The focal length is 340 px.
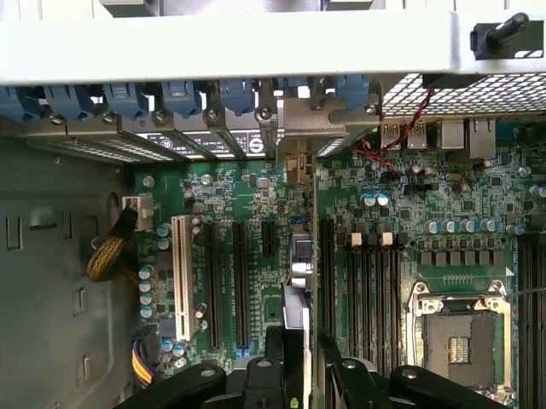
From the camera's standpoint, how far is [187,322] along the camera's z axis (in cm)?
23.1

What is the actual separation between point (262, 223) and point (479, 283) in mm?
163

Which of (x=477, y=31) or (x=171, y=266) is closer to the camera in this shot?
(x=477, y=31)

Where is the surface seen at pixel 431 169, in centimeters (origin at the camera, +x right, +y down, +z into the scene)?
(10.8, -2.6, 22.7)

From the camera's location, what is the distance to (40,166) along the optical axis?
0.509ft

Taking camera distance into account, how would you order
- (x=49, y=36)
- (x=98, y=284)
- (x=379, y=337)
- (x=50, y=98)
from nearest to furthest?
1. (x=49, y=36)
2. (x=50, y=98)
3. (x=98, y=284)
4. (x=379, y=337)

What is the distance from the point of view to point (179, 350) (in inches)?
9.34

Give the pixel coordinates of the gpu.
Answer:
(295, 298)

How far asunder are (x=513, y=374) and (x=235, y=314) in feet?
0.683

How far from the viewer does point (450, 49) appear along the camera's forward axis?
0.088 m

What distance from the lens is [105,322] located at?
20.8 cm

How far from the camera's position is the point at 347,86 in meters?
0.116

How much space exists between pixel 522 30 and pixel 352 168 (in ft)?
0.523

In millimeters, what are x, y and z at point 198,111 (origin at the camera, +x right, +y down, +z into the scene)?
(-28, -37, 126)

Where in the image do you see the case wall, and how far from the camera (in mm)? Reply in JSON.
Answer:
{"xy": [256, 51], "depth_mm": 87}

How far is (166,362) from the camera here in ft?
0.787

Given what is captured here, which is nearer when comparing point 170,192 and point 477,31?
point 477,31

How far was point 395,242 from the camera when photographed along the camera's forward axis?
229 millimetres

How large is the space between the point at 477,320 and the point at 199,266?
0.205 metres
